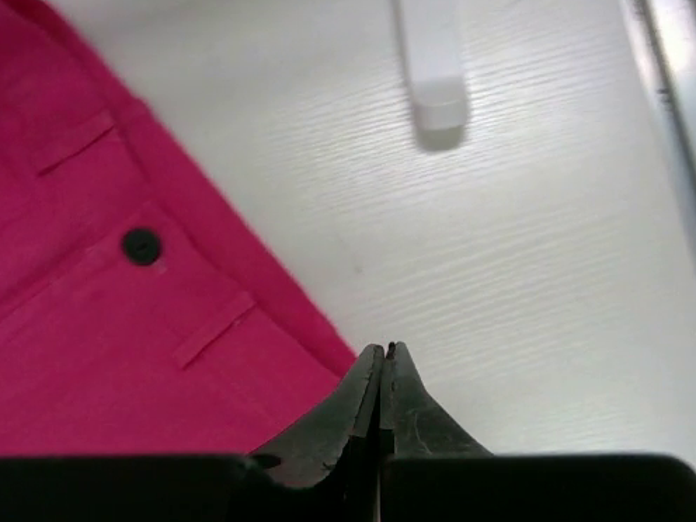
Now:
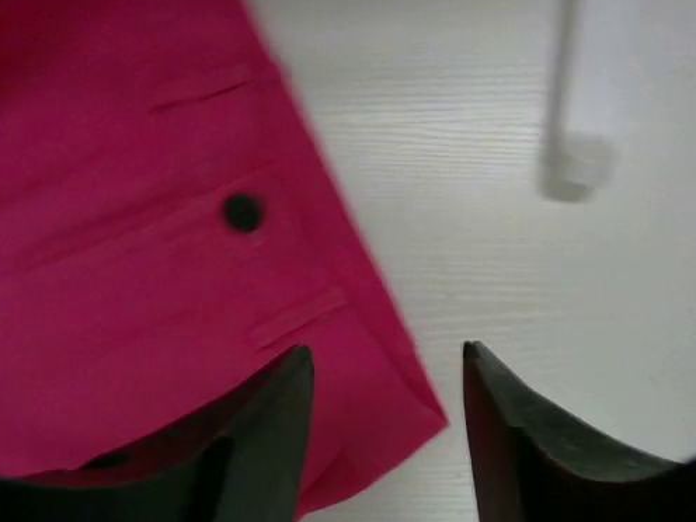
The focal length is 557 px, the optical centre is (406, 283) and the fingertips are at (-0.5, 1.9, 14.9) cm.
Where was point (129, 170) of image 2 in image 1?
[32, 235]
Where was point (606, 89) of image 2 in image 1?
[444, 33]
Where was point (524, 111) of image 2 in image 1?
[381, 77]
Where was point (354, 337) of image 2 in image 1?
[270, 333]
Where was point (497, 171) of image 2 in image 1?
[369, 141]
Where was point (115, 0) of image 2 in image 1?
out of view
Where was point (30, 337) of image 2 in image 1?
out of view
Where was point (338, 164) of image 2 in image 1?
[220, 177]
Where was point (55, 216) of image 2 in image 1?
out of view
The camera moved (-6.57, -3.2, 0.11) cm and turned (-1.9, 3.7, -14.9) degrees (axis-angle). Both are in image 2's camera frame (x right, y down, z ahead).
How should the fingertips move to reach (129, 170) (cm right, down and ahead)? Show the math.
Match in image 1: (32, 235)
Lens distortion: small
With the camera's turn undone = (32, 235) rotated by (1.9, -3.7, 14.9) degrees = (4, 109)
Disparity in x = 4 − 129 = -125 px
Pixels from centre = 4 − 406 = -402 px
Depth = (focal length × move right − pixels from centre × move ahead) / disparity = (557 × (-6.57) − (-402) × 0.11) / (-125) = (-3659.49 − (-44.22)) / (-125) = -3615.27 / (-125) = 28.9 cm
Right of the camera ≈ -14.5 cm
Down from the camera ≈ -5.9 cm
From the fingertips = (right, down, depth) − fingertips = (-14.5, -5.9, 28.9) − (-0.5, 1.9, 14.9) = (-14.0, -7.8, 14.0) cm
Between the fingers? no
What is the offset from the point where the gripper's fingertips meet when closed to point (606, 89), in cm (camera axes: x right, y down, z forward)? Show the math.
Match in image 1: (444, 33)
Lens distortion: small
With the camera's turn undone = (444, 33) rotated by (1.9, -3.7, 14.9) degrees = (475, 26)
Disparity in x = 475 − 606 = -131 px
Pixels from centre = 475 − 406 = 69 px
Depth = (focal length × move right − pixels from centre × move ahead) / disparity = (557 × (-6.57) − 69 × 0.11) / (-131) = (-3659.49 − 7.59) / (-131) = -3667.08 / (-131) = 28.0 cm
Right of the camera ≈ 10.2 cm
Down from the camera ≈ -9.9 cm
From the fingertips = (right, down, depth) − fingertips = (10.2, -9.9, 28.0) − (-0.5, 1.9, 14.9) = (10.7, -11.8, 13.1) cm
Between the fingers? no
